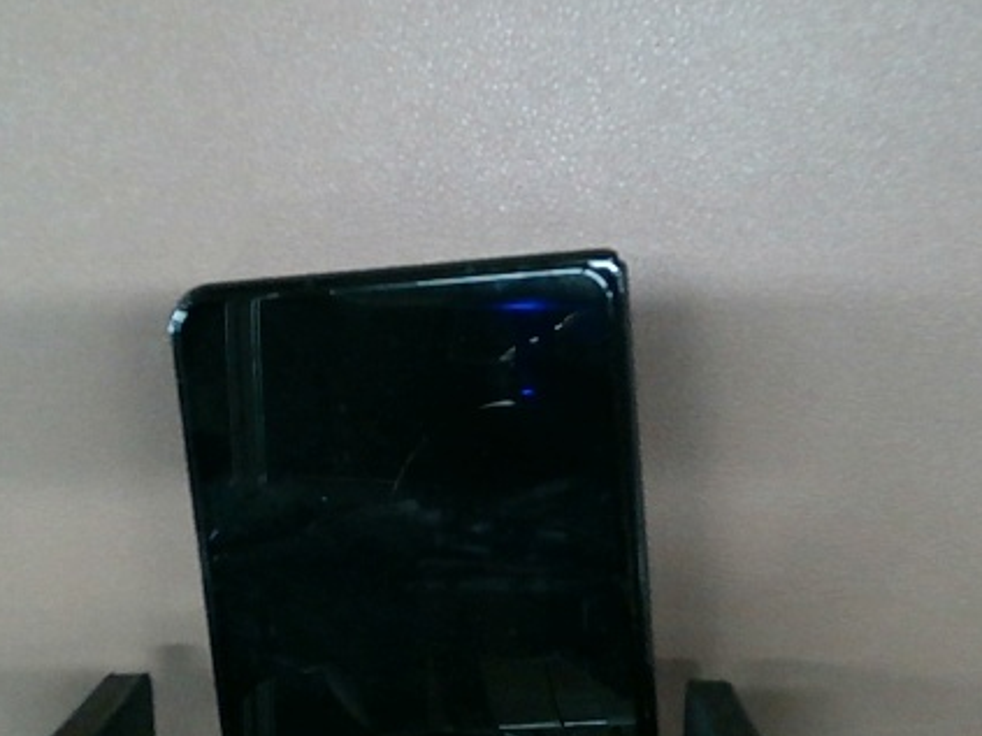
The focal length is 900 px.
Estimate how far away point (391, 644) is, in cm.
13.9
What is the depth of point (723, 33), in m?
0.137
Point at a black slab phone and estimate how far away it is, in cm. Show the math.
Pixel: (412, 435)
Edge pixels: (207, 610), (645, 576)
Apparent span = √((645 − 207)² + (610 − 576)²) = 439 px
Actual span ≈ 6.8 cm
Depth = focal length × actual span ÷ apparent span = 900 × 6.8 ÷ 439 = 13.9 cm
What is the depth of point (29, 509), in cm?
15.3
